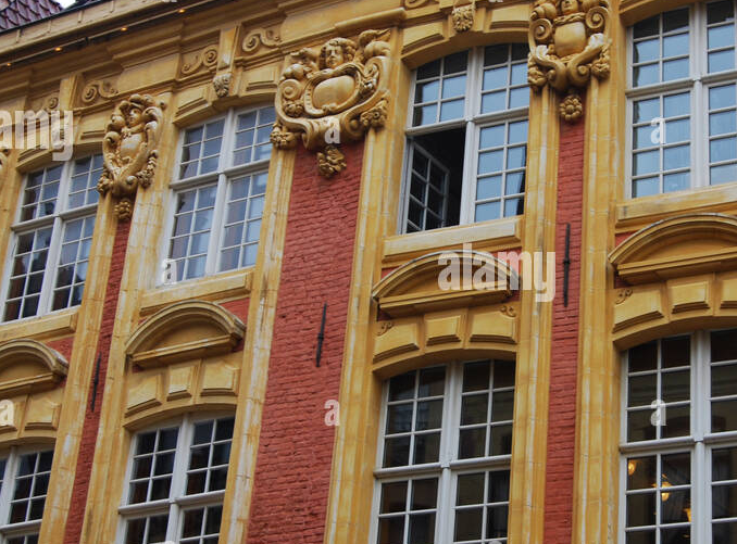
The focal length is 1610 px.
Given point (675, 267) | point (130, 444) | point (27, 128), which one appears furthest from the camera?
point (27, 128)

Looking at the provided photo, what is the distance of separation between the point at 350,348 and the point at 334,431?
2.89ft

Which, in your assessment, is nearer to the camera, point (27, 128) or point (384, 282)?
point (384, 282)

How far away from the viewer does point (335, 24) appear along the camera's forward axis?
18.6 metres

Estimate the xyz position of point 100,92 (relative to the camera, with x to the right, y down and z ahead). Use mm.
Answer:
(-3313, -2222, 20394)

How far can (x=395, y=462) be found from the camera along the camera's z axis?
1588 cm

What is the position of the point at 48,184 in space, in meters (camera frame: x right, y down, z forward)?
(-3.99, -1.09, 20.54)

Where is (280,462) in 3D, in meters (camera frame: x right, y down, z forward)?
(-0.87, 1.91, 16.18)

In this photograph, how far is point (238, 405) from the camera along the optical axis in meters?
16.7

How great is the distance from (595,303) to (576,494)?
6.24 feet

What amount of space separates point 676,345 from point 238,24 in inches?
290

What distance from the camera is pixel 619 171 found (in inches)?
625

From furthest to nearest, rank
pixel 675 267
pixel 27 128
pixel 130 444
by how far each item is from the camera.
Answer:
pixel 27 128 → pixel 130 444 → pixel 675 267

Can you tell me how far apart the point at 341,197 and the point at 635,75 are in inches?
133

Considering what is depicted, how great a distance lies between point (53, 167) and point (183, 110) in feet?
7.23

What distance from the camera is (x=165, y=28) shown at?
19942mm

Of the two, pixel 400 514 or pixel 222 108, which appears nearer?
pixel 400 514

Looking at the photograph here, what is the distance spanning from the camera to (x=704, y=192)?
49.8 feet

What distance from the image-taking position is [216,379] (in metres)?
17.1

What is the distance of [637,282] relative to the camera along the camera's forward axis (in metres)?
15.1

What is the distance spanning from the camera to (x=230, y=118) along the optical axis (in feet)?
63.0

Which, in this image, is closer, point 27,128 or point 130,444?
point 130,444

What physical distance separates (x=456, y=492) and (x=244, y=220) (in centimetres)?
466
